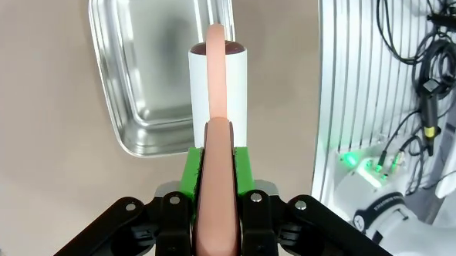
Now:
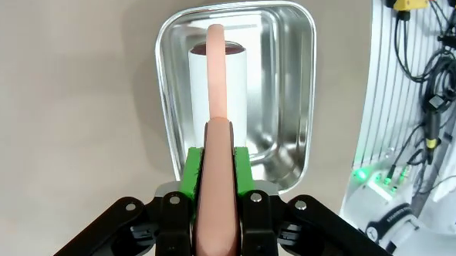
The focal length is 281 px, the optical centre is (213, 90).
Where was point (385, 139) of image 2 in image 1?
[375, 124]
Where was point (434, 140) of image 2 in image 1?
[432, 129]
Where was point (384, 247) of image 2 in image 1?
[372, 238]
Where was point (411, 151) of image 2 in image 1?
[405, 139]
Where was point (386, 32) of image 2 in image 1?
[367, 10]
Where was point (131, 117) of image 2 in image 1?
[88, 73]
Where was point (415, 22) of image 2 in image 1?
[401, 1]
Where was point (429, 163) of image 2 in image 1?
[430, 154]
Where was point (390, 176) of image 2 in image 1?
[381, 164]
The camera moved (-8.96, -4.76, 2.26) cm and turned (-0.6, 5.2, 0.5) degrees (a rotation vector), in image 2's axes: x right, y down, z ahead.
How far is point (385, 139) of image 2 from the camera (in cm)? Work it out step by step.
Same point in image 1: (375, 124)
Lens distortion: too large to triangulate
Estimated depth ~ 57.0 cm
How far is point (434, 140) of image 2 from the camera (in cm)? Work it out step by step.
Same point in image 1: (432, 129)
Lens distortion: too large to triangulate
Estimated depth ~ 57.4 cm
